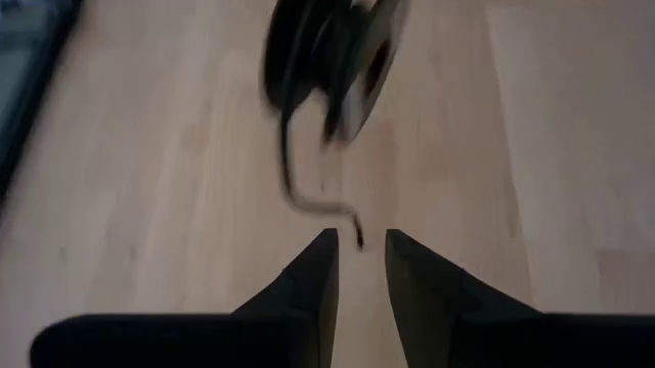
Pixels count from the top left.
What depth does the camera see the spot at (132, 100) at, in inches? 13.6
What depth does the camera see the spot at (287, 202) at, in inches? 11.1
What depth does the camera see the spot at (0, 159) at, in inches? 13.0
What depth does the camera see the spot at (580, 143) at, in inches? 9.7
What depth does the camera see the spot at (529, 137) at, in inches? 10.0
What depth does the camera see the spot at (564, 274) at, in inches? 9.0
